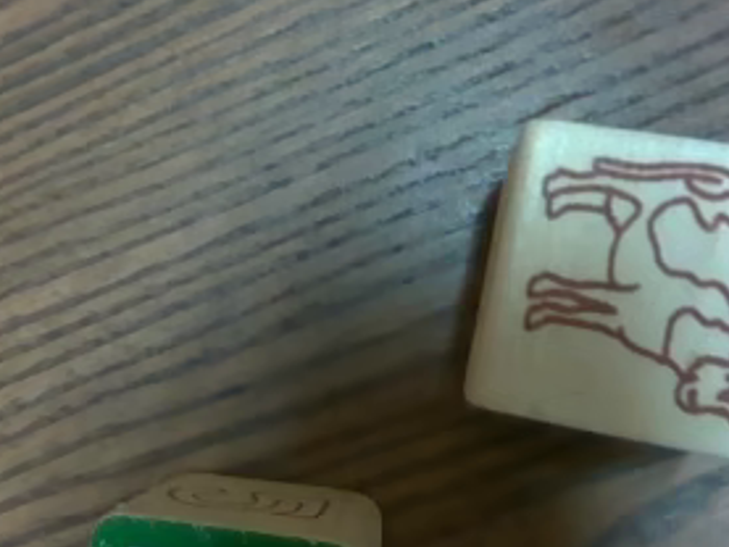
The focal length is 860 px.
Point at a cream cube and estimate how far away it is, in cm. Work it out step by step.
Pixel: (661, 232)
Opposite edges: (625, 436), (679, 141)
Size in pixels = √((679 − 625)² + (436 − 141)²) = 300 px
Actual size ≈ 2.9 cm
Depth = focal length × actual size / size in pixels = 860 × 2.9 / 300 = 8.3 cm
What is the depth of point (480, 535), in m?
0.113
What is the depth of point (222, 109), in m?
0.123
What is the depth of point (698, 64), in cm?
11.0
